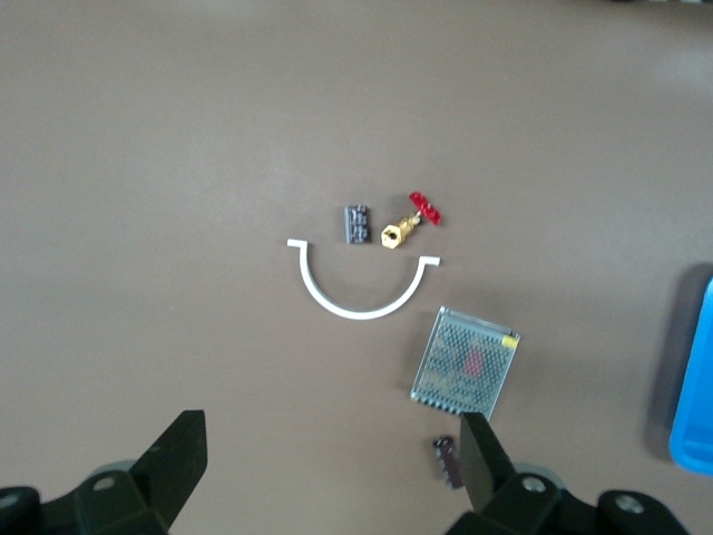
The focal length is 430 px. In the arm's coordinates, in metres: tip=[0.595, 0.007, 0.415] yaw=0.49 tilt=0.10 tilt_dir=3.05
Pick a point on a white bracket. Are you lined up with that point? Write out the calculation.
White bracket: at (425, 261)
Going straight down, the gripper lands at: (378, 307)
Gap right in the picture ≈ 0.062 m
Gap up in the picture ≈ 0.060 m
Picture right, in the arm's axes = (cos(yaw), sin(yaw)) = (cos(0.49), sin(0.49)) = (0.882, 0.471)
Picture up, in the arm's axes = (-sin(yaw), cos(yaw)) = (-0.471, 0.882)
Move = gap right · picture right + gap up · picture up = 0.062 · (0.882, 0.471) + 0.060 · (-0.471, 0.882) = (0.026, 0.082) m
Goal = tip + move = (0.595, 0.007) + (0.026, 0.082) = (0.621, 0.089) m
Distance to move = √(0.026² + 0.082²) = 0.086 m
Lined up (within 0.02 m)? 0.086 ≥ 0.02, so no
